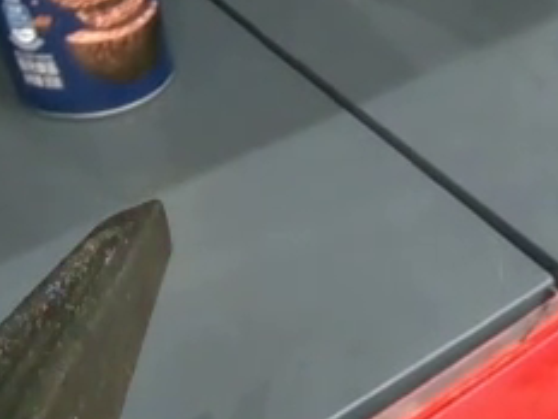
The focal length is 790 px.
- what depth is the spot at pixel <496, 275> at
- 0.239 m
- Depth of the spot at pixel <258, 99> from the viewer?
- 0.312 m
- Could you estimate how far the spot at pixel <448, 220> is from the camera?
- 0.258 m
